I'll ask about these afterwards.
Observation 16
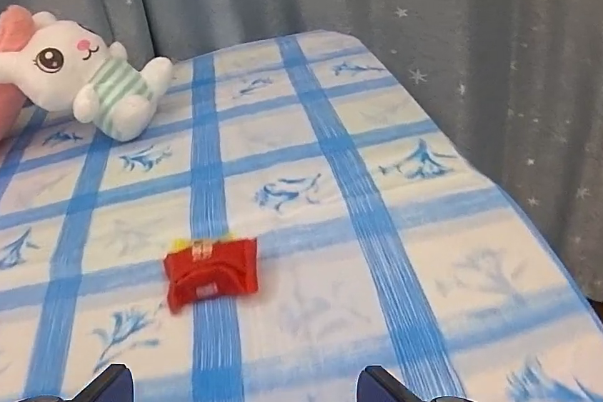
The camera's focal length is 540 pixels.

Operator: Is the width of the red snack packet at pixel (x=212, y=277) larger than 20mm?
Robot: Yes
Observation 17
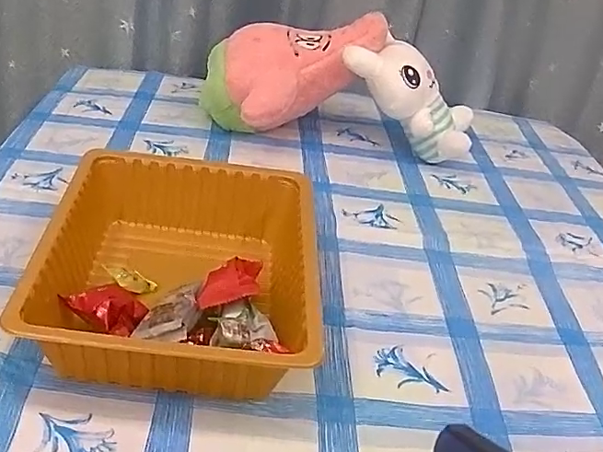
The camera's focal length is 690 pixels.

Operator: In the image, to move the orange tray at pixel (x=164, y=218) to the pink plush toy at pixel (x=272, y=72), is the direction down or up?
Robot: up
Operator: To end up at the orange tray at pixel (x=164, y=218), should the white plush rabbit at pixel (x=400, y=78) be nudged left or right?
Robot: left
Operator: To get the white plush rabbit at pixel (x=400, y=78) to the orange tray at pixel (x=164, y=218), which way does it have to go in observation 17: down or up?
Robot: down
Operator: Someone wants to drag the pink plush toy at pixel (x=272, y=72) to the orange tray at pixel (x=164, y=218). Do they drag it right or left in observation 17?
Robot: left
